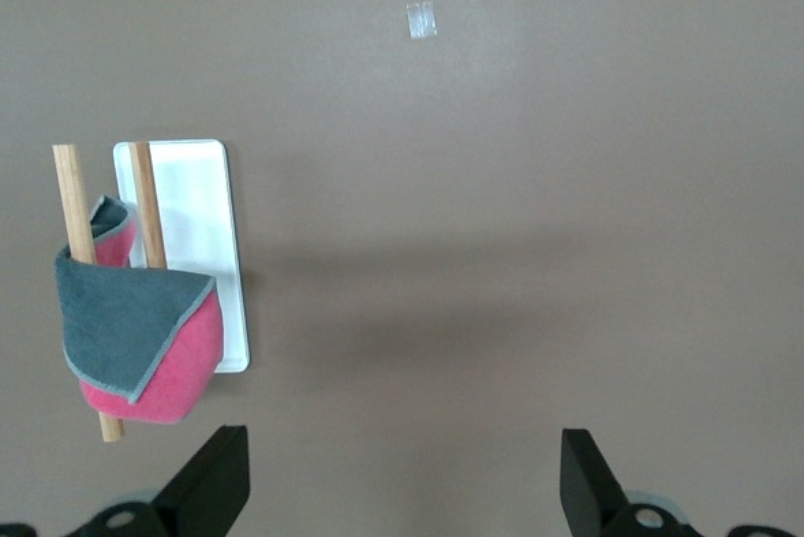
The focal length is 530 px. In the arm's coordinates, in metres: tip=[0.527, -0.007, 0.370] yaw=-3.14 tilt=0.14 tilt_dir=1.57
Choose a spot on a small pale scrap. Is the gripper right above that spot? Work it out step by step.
Small pale scrap: at (422, 19)
Spot straight below the gripper: (430, 216)
Error right in the picture ≈ -0.005 m
Error up in the picture ≈ 0.187 m
Picture right, in the arm's axes = (cos(yaw), sin(yaw)) = (cos(-3.14), sin(-3.14)) = (-1.000, -0.002)
Picture up, in the arm's axes = (-sin(yaw), cos(yaw)) = (0.002, -1.000)
Move = error right × picture right + error up × picture up = -0.005 × (-1.000, -0.002) + 0.187 × (0.002, -1.000) = (0.005, -0.187) m
Goal = tip + move = (0.527, -0.007) + (0.005, -0.187) = (0.532, -0.194) m
Length of the move = √(0.005² + (-0.187)²) = 0.187 m
Lined up (within 0.02 m)? 0.187 ≥ 0.02, so no
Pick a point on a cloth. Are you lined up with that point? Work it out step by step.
Cloth: at (138, 335)
Spot straight below the gripper: (430, 216)
Error right in the picture ≈ -0.235 m
Error up in the picture ≈ -0.070 m
Picture right, in the arm's axes = (cos(yaw), sin(yaw)) = (cos(-3.14), sin(-3.14)) = (-1.000, -0.002)
Picture up, in the arm's axes = (-sin(yaw), cos(yaw)) = (0.002, -1.000)
Move = error right × picture right + error up × picture up = -0.235 × (-1.000, -0.002) + (-0.070) × (0.002, -1.000) = (0.235, 0.070) m
Goal = tip + move = (0.527, -0.007) + (0.235, 0.070) = (0.762, 0.063) m
Length of the move = √(0.235² + 0.070²) = 0.245 m
Lined up (within 0.02 m)? 0.245 ≥ 0.02, so no
